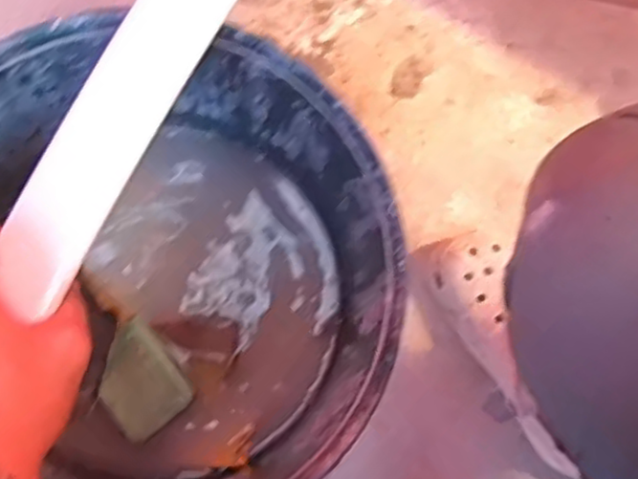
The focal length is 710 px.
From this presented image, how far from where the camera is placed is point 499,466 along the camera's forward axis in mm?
691

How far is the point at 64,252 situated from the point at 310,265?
0.239 metres

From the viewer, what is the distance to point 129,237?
0.540 m

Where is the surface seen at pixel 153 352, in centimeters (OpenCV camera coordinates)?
(-12.4, 8.4, 51.5)

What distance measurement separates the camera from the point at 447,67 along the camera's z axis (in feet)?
2.497

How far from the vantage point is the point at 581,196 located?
12.31 inches

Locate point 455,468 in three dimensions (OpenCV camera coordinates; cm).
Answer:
(12.5, 21.6, 68.6)

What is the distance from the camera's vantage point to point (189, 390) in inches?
20.26

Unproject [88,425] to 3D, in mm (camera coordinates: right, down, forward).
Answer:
(-167, 135, 496)

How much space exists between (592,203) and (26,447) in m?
0.255

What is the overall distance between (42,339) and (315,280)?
26.3 cm

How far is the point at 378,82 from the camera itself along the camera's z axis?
762mm

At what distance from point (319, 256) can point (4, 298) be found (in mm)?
272

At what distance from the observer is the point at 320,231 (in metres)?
0.540

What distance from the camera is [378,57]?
30.08 inches

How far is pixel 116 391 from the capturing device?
508 mm

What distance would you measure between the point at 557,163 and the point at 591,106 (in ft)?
1.569

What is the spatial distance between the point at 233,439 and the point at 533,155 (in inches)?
16.65
